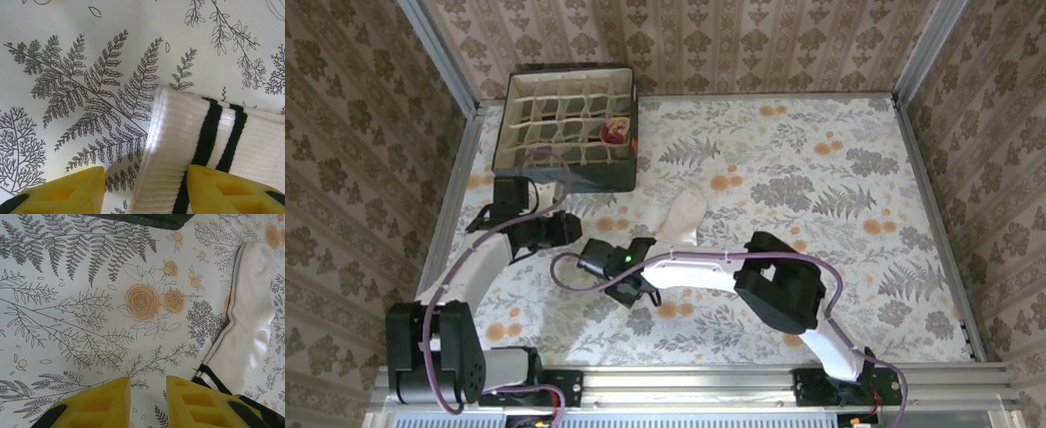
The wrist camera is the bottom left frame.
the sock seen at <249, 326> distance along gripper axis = 6.5in.
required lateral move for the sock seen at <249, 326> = Right.
